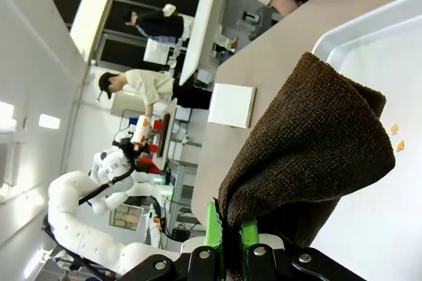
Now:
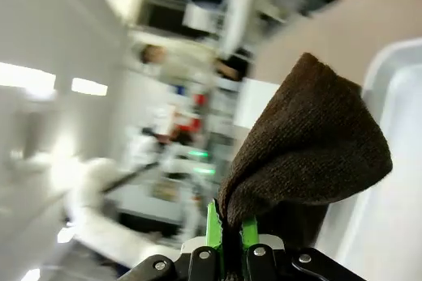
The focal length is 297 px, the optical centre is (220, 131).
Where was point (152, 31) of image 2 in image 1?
[105, 66]
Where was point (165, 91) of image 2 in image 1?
[118, 124]
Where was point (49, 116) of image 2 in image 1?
[12, 147]
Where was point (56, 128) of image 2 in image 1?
[17, 160]
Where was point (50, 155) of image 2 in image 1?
[13, 187]
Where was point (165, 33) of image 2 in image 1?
[119, 67]
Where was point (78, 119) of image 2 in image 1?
[37, 152]
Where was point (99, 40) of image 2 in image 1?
[57, 73]
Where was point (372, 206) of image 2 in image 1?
hidden
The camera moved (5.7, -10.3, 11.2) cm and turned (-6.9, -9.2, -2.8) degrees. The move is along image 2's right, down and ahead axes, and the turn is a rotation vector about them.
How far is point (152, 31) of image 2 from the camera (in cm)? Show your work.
Match in image 1: (105, 66)
Lens distortion: too large to triangulate
Estimated depth ≈ 576.2 cm
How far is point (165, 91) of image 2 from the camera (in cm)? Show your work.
Match in image 1: (118, 124)
Lens distortion: too large to triangulate
Estimated depth ≈ 577.8 cm
